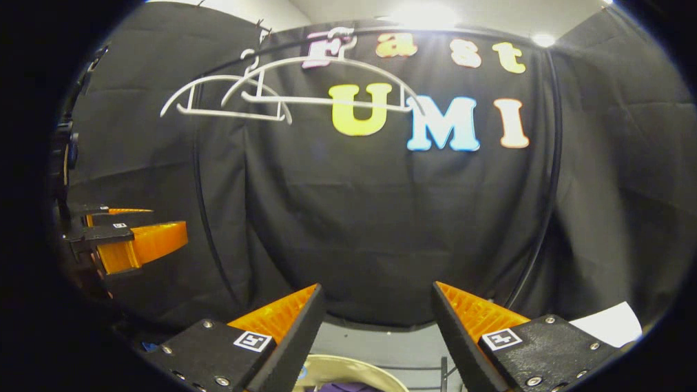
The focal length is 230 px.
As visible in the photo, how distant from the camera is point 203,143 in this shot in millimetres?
857

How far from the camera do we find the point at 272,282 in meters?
1.132

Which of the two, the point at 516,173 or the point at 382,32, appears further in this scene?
the point at 516,173

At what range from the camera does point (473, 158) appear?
34.59 inches

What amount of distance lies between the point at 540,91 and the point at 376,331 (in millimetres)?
1910

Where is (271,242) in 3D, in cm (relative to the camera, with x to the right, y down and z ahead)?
(-41.2, 27.9, 109.2)

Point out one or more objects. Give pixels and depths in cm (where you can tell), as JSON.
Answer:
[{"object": "white sheet", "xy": [611, 323]}, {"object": "laundry hamper", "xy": [397, 382]}, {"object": "pale floor", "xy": [383, 339], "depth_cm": 108.6}]

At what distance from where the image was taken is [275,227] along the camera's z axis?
106.9cm

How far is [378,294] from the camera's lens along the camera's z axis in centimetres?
103.1

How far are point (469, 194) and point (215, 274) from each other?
1260mm

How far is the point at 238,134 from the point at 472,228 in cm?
129.2

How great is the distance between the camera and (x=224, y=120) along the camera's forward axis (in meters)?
0.953

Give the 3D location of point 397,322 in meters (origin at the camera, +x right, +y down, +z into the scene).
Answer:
(0.249, 0.826, 1.054)

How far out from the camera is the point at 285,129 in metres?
1.031

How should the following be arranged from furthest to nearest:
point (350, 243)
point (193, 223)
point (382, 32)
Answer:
point (350, 243) → point (193, 223) → point (382, 32)

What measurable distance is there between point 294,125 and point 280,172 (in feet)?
0.899

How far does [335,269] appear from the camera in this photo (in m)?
1.041
